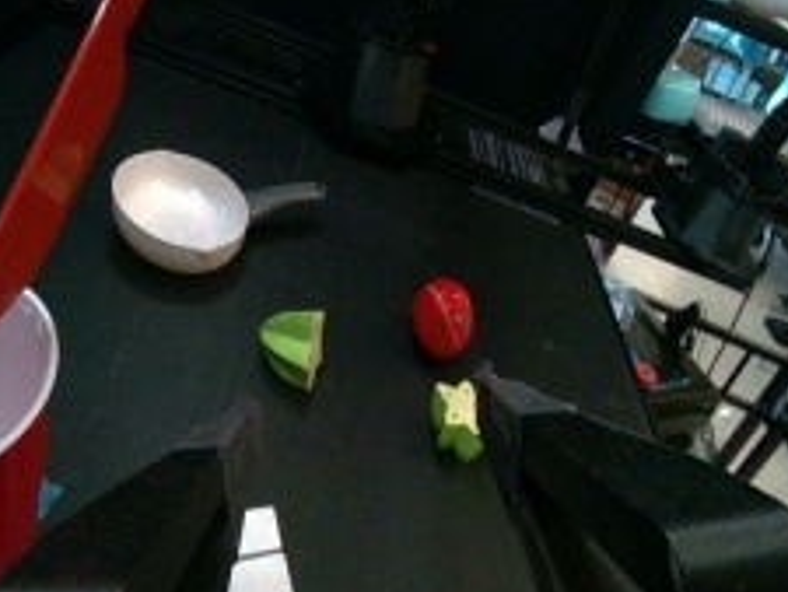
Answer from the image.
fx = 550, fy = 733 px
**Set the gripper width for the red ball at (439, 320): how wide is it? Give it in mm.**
About 50 mm across.

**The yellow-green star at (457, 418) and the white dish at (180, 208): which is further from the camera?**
That would be the white dish.

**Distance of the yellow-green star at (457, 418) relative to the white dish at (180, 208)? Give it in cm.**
Looks like 30.7 cm.

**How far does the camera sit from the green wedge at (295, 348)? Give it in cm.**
It's 43.0 cm away.

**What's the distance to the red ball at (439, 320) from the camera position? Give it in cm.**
It's roughly 49.1 cm from the lens.

